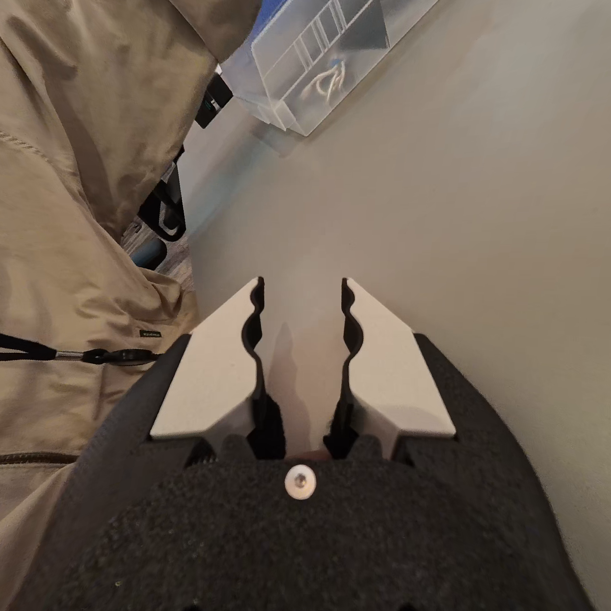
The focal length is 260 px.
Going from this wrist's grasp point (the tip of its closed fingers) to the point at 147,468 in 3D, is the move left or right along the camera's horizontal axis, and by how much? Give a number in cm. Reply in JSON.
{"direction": "left", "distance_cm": 3.3}

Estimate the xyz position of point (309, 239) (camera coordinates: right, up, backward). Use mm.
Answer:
(4, 61, -235)

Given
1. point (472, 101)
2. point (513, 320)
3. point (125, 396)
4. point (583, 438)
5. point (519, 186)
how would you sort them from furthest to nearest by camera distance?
point (472, 101) > point (519, 186) > point (513, 320) > point (583, 438) > point (125, 396)

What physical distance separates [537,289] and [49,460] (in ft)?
1.223

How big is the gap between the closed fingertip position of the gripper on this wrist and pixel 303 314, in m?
0.052

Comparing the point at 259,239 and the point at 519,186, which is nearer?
the point at 519,186

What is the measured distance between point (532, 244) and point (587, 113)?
89 mm

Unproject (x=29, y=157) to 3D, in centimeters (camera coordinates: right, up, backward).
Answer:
(-24.0, 12.9, -22.3)

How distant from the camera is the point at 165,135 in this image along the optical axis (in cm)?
30.2

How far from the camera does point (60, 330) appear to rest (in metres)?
0.251

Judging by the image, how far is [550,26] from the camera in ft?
0.609

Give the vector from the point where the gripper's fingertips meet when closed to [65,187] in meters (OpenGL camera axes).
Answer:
(-0.228, 0.098, -0.092)

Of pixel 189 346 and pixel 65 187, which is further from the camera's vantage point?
pixel 65 187

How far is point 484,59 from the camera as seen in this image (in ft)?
0.683

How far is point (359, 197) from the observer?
0.728ft

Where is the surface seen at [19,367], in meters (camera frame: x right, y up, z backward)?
(-0.251, -0.054, -0.225)

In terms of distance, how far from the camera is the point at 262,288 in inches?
5.17

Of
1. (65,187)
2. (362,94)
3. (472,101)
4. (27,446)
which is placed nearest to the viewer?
(472,101)

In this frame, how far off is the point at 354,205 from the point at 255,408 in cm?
19.5

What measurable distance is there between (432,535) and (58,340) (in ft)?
1.087

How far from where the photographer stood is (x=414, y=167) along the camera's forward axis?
0.201m

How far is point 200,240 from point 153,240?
114 mm

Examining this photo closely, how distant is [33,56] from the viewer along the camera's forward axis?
232 mm

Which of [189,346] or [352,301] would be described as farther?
[352,301]

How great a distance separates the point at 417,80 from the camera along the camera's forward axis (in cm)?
24.5

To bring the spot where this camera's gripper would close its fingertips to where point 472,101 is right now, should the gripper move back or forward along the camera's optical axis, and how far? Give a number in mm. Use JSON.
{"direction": "forward", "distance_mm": 45}

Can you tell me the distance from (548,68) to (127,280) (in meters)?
0.417
